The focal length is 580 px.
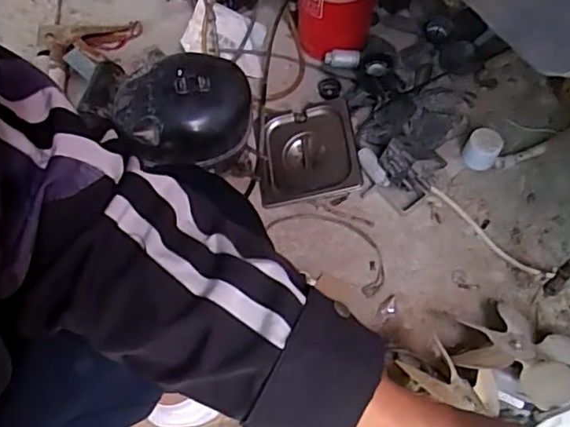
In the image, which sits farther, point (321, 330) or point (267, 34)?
point (267, 34)

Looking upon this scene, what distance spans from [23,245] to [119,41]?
2.711 feet

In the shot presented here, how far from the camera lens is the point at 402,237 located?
0.871m

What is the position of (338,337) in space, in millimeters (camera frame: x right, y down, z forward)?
(27, 62, 291)

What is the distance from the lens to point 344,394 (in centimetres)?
27.2

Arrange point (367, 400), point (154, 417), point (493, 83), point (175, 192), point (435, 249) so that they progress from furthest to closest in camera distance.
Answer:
point (493, 83) > point (435, 249) > point (154, 417) > point (175, 192) > point (367, 400)

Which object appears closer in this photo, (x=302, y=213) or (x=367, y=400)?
(x=367, y=400)

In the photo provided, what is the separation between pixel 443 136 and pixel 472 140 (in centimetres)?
4.7

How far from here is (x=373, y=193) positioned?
0.888 meters

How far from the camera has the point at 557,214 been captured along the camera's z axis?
2.897 feet

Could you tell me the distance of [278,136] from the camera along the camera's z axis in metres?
0.928

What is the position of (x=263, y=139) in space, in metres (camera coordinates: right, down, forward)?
(-0.034, -0.120, 0.934)

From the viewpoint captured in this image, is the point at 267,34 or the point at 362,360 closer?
the point at 362,360

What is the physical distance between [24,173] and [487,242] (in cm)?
72.4

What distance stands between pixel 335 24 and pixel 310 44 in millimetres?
71

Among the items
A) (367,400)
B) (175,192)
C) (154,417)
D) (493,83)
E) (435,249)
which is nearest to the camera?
(367,400)

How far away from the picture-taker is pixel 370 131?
943 millimetres

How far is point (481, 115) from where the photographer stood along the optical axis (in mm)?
974

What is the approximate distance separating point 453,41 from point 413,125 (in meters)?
0.179

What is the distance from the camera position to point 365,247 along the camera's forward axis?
2.809 feet

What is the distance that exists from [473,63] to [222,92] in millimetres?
469

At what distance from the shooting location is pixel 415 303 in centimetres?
82.2

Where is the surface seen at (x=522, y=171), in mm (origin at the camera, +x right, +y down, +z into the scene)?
(373, -66, 920)
